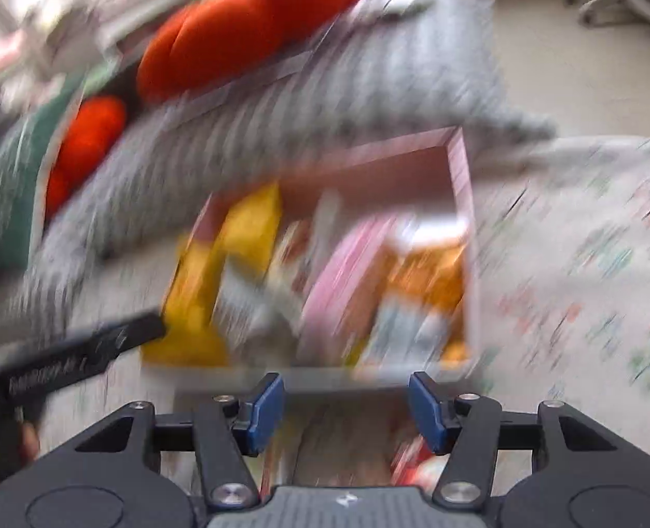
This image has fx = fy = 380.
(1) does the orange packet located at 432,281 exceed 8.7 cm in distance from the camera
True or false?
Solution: True
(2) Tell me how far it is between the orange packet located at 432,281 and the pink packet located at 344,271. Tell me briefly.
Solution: That's roughly 5.1 cm.
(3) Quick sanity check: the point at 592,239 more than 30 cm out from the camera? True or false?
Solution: False
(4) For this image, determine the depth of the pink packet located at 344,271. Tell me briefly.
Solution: Around 22.4 cm.
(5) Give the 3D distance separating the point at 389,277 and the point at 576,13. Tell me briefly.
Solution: Roughly 176.0 cm in a straight line.
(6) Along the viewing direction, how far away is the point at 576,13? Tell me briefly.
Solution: 112.9 cm or so.
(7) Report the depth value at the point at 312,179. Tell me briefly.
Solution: About 34.1 cm from the camera.
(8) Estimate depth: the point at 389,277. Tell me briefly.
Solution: 21.8 cm, roughly.
